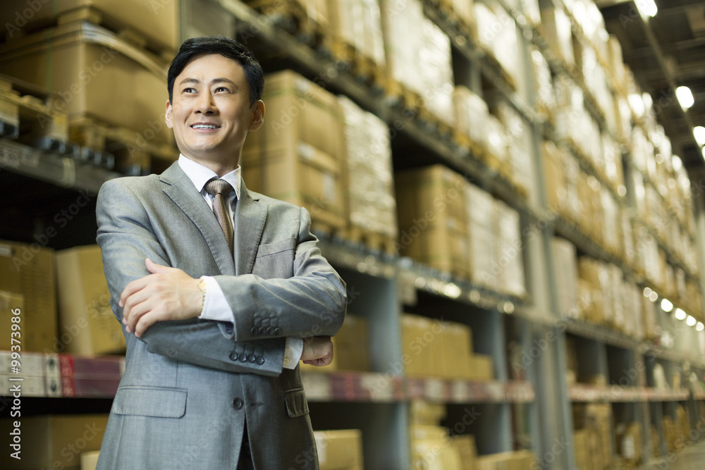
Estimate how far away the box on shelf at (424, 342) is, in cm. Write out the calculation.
Opposite edges: (420, 316), (421, 377)
True size ≈ 34.9 cm
Size in the image = √((421 − 420)² + (377 − 316)²) = 61 px
Focal length ≈ 710 px
Distance = focal length × true size ÷ size in the image = 710 × 34.9 ÷ 61 = 406.2 cm
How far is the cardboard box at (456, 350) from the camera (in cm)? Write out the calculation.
Opposite edges: (455, 323), (455, 379)
True size ≈ 35.9 cm
Size in the image = 379 − 323 = 56 px
Distance = focal length × true size ÷ size in the image = 710 × 35.9 ÷ 56 = 455.2 cm
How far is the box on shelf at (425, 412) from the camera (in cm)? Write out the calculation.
Opposite edges: (409, 411), (445, 411)
True size ≈ 23.8 cm
Size in the image = 445 − 409 = 36 px
Distance = focal length × true size ÷ size in the image = 710 × 23.8 ÷ 36 = 469.4 cm
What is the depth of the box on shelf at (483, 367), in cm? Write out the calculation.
Opposite edges: (482, 354), (482, 381)
True size ≈ 18.8 cm
Size in the image = 381 − 354 = 27 px
Distance = focal length × true size ÷ size in the image = 710 × 18.8 ÷ 27 = 494.4 cm
